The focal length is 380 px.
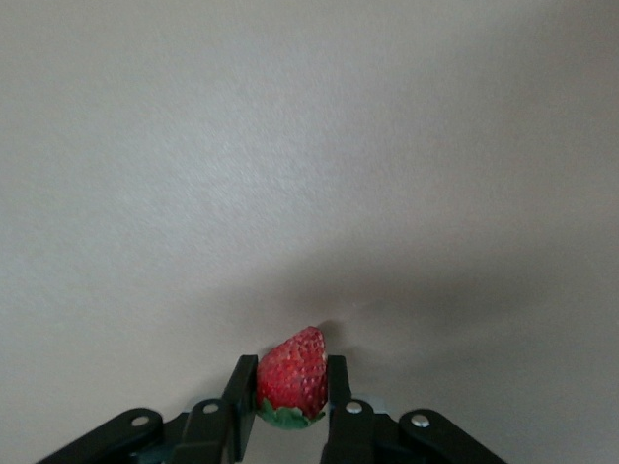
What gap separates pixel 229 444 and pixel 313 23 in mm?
167

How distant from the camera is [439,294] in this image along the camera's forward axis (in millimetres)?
169

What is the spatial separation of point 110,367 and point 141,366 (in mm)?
15

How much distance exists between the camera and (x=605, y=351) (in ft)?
0.548

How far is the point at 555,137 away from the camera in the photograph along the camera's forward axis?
16.7 centimetres

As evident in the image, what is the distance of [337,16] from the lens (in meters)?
0.170

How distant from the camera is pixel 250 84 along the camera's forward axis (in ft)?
0.562

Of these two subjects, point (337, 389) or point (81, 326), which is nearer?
point (337, 389)

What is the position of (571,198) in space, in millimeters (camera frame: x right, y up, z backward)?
(116, 15, -167)

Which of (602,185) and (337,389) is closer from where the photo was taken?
(337,389)

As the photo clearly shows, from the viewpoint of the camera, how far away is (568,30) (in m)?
0.167

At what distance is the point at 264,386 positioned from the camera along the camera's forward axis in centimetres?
13.7

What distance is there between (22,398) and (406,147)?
209 millimetres

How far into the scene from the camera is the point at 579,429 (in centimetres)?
16.8

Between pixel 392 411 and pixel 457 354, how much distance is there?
39mm

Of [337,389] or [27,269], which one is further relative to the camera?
[27,269]

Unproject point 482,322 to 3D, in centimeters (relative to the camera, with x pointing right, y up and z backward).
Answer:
(7.7, -4.0, -16.9)

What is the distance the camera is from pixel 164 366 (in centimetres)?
17.3

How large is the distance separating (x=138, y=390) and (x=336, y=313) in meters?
0.097

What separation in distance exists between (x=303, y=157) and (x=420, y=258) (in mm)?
68

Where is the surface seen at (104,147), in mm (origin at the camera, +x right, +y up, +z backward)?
(-93, 38, -174)
